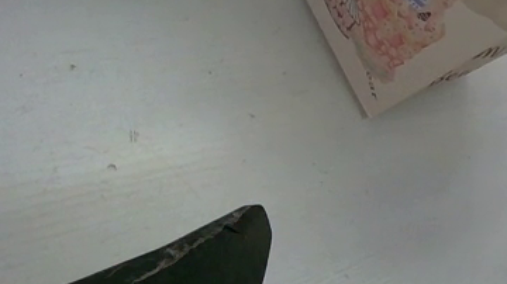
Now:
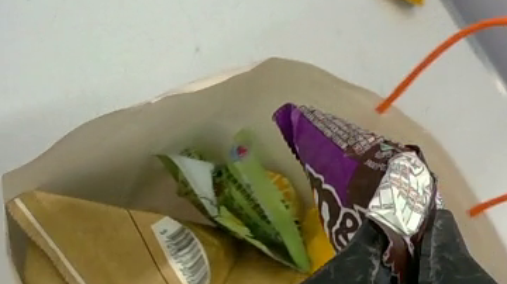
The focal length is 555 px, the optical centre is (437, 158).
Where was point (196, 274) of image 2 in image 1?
out of view
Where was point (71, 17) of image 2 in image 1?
out of view
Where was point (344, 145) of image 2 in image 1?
moved
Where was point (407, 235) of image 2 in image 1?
moved
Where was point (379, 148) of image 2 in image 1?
moved
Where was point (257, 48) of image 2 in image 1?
out of view
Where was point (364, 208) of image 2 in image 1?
moved
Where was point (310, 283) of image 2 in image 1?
on the gripper
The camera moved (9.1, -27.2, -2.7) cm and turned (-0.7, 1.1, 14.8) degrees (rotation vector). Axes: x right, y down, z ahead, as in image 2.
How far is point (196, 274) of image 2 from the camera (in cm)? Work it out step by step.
Match in image 1: out of view, so can't triangulate
Depth ≈ 26.7 cm
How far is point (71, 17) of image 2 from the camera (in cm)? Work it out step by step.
Match in image 1: out of view, so can't triangulate
Depth ≈ 46.5 cm
